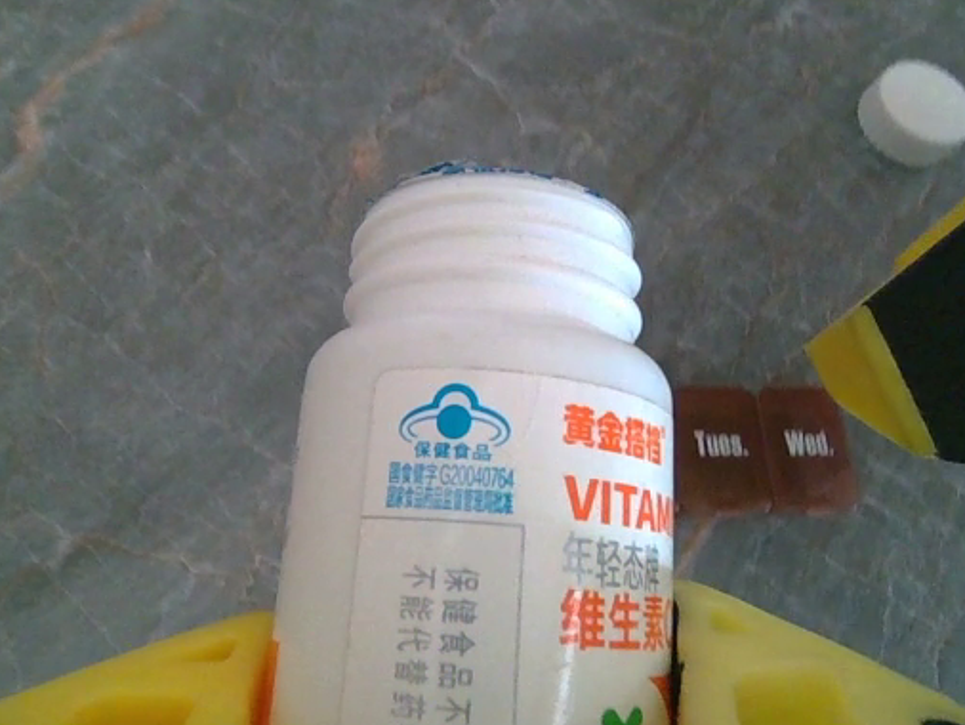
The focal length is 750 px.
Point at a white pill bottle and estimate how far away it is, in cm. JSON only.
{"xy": [473, 643], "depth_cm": 6.3}
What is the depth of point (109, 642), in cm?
20.1
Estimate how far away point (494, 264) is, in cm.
7.6
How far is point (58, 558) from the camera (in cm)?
20.6
